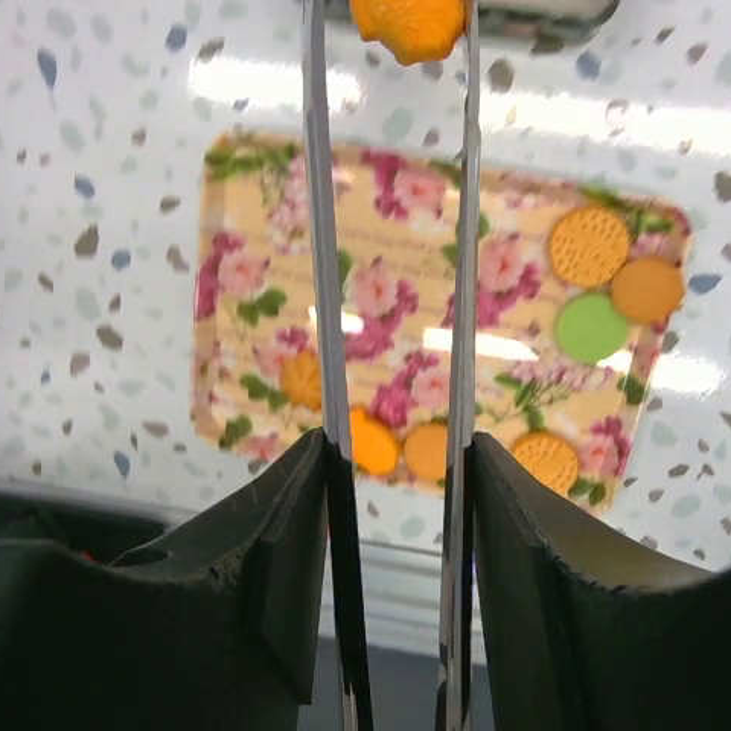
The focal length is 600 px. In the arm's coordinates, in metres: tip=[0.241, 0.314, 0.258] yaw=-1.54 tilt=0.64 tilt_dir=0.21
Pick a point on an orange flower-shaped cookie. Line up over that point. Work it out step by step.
Orange flower-shaped cookie: at (408, 23)
Going straight down, the gripper lands at: (456, 310)
Gap right in the picture: about -0.001 m
Gap up in the picture: about 0.102 m
Picture right, in the arm's axes = (cos(yaw), sin(yaw)) = (cos(-1.54), sin(-1.54)) = (0.031, -1.000)
Picture up, in the arm's axes = (-sin(yaw), cos(yaw)) = (1.000, 0.031)
Move = gap right * picture right + gap up * picture up = -0.001 * (0.031, -1.000) + 0.102 * (1.000, 0.031) = (0.102, 0.004) m
New position = tip + move = (0.241, 0.314) + (0.102, 0.004) = (0.343, 0.318) m
Distance to move = sqrt(0.102^2 + 0.004^2) = 0.102 m
Lined up already (within 0.02 m)? 0.102 >= 0.02, so no
